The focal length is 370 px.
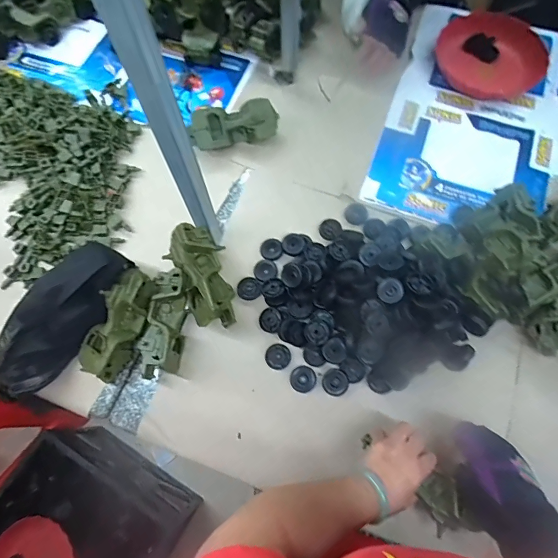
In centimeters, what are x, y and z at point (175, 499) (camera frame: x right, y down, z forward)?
(-31.8, 68.0, 113.7)

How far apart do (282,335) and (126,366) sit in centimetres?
28.1

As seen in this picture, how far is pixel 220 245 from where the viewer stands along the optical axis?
71.5 cm

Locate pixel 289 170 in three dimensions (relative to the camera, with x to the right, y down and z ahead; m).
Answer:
(0.022, -0.233, 0.793)

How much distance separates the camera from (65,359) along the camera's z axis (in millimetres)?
650

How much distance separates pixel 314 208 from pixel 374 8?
0.461 m

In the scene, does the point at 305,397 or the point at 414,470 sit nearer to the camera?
the point at 414,470

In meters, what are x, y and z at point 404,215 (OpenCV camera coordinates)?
(0.252, -0.128, 0.742)

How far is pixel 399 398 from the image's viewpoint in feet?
2.056

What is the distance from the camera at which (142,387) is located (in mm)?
640

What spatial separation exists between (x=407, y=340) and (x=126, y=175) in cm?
64.1

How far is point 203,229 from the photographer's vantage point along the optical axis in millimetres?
630

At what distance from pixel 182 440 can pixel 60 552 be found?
2.131ft

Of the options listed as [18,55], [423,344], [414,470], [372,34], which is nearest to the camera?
[414,470]

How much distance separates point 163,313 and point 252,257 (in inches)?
7.81

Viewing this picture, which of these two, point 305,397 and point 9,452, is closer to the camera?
point 305,397

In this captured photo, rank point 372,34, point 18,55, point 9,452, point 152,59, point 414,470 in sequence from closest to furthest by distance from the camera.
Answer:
point 152,59, point 414,470, point 372,34, point 18,55, point 9,452

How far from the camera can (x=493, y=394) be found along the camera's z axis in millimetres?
603

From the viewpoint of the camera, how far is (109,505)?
1.007 metres

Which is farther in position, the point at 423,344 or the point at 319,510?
the point at 423,344

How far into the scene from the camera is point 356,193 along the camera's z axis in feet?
2.466

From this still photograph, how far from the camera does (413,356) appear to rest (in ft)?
2.023

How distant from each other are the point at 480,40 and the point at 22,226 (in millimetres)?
1129
